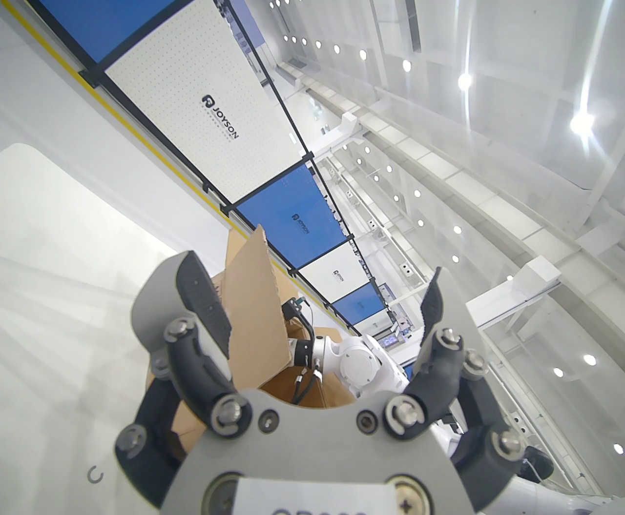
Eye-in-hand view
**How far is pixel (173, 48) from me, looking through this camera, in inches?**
approx. 63.6 inches

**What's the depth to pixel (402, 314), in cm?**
approx. 763.7 centimeters

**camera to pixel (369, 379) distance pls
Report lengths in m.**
approx. 0.439 meters

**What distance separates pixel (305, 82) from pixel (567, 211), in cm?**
approx. 1070.9 centimeters

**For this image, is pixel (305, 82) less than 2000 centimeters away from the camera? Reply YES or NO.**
YES

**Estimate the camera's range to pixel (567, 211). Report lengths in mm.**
approx. 6233 millimeters

